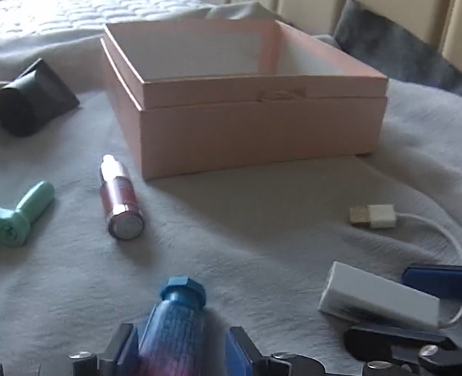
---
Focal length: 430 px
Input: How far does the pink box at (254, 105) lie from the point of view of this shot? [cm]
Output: roughly 29.2 cm
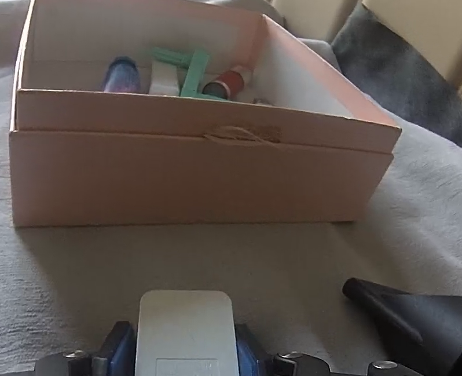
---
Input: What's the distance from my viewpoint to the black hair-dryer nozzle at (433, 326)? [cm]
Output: roughly 15.7 cm
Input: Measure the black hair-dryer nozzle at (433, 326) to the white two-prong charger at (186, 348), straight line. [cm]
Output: roughly 10.4 cm
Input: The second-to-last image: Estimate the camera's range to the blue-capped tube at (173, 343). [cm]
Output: roughly 16.0 cm
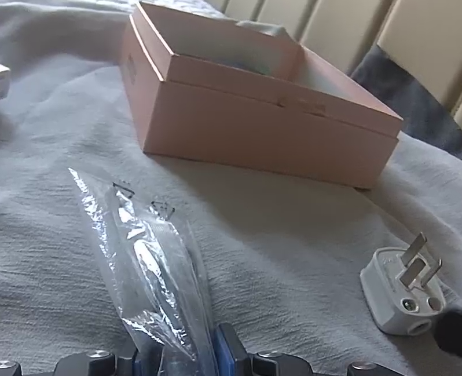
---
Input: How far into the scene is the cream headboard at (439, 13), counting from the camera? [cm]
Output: roughly 49.7 cm
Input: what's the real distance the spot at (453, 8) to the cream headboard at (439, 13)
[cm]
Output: roughly 2.4 cm
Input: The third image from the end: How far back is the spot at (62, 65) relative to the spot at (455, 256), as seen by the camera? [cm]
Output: roughly 18.9 cm
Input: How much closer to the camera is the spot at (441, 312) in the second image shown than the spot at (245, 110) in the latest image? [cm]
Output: 12.1 cm
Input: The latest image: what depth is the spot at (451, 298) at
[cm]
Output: roughly 24.5 cm
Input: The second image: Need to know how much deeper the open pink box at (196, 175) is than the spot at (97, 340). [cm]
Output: roughly 5.1 cm
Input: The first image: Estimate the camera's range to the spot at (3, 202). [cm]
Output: roughly 26.1 cm
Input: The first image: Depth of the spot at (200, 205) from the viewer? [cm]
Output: roughly 26.8 cm
